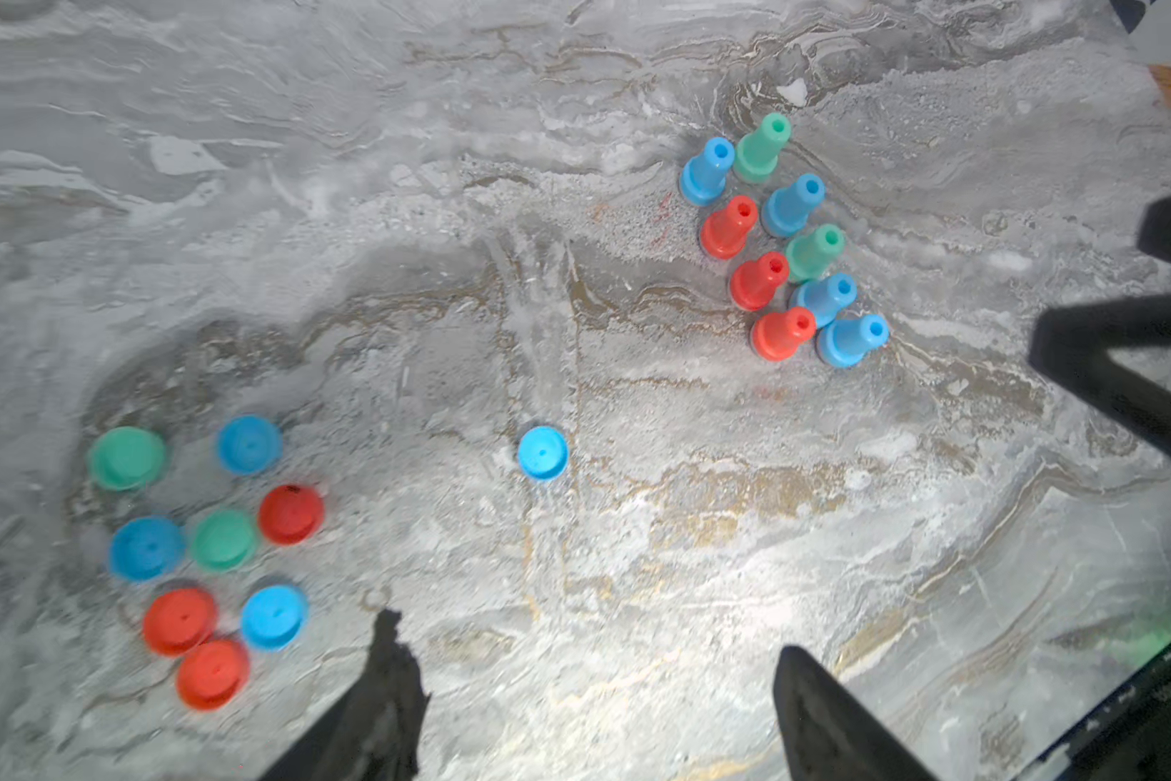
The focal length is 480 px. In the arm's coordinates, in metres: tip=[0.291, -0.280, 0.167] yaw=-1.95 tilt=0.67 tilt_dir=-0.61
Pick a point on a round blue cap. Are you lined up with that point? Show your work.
Round blue cap: at (544, 451)
Going straight down, the gripper lands at: (545, 566)
Offset right in the image ≈ -0.001 m
Offset up in the image ≈ 0.054 m
Image right, in the arm's axes = (cos(yaw), sin(yaw)) = (cos(-1.95), sin(-1.95)) = (-0.370, -0.929)
Image up, in the arm's axes = (-sin(yaw), cos(yaw)) = (0.929, -0.370)
Move = offset right × image right + offset up × image up = -0.001 × (-0.370, -0.929) + 0.054 × (0.929, -0.370) = (0.051, -0.019) m
New position = tip + move = (0.291, -0.280) + (0.051, -0.019) = (0.342, -0.299) m
Length of the move = √(0.051² + (-0.019)²) = 0.054 m
Lined up (within 0.02 m)? 0.054 ≥ 0.02, so no
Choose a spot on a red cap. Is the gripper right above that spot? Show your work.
Red cap: at (291, 507)
Going straight down, the gripper lands at: (545, 566)
Offset right in the image ≈ -0.120 m
Offset up in the image ≈ 0.029 m
Image right, in the arm's axes = (cos(yaw), sin(yaw)) = (cos(-1.95), sin(-1.95)) = (-0.370, -0.929)
Image up, in the arm's axes = (-sin(yaw), cos(yaw)) = (0.929, -0.370)
Move = offset right × image right + offset up × image up = -0.120 × (-0.370, -0.929) + 0.029 × (0.929, -0.370) = (0.071, 0.101) m
New position = tip + move = (0.291, -0.280) + (0.071, 0.101) = (0.362, -0.179) m
Length of the move = √(0.071² + 0.101²) = 0.123 m
Lined up (within 0.02 m)? 0.123 ≥ 0.02, so no
